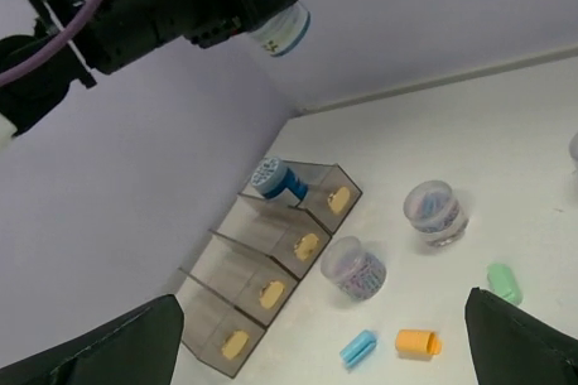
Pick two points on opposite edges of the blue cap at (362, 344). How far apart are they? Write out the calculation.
Physical size ≈ 4.3 cm
Edge pixels: (343, 361), (374, 335)
Apparent size = √((374 − 343)² + (361 − 335)²) = 40 px
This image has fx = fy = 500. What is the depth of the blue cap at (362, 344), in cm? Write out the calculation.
Distance from the camera = focal length × physical size / apparent size = 500 × 4.3 / 40 = 53.8 cm
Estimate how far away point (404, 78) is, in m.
0.86
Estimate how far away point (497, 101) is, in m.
0.66
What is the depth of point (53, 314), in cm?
78.5
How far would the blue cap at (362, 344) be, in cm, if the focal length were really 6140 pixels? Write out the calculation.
Distance from the camera = focal length × physical size / apparent size = 6140 × 4.3 / 40 = 660.0 cm
